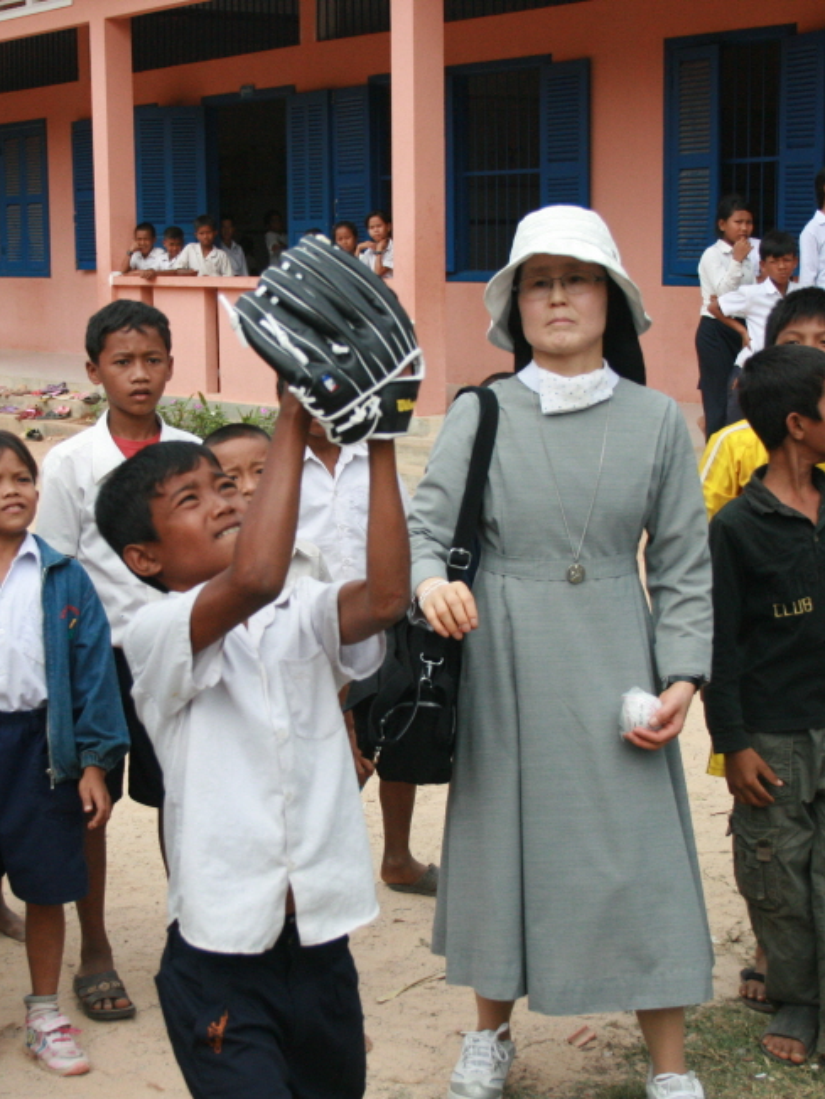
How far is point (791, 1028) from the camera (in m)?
3.301
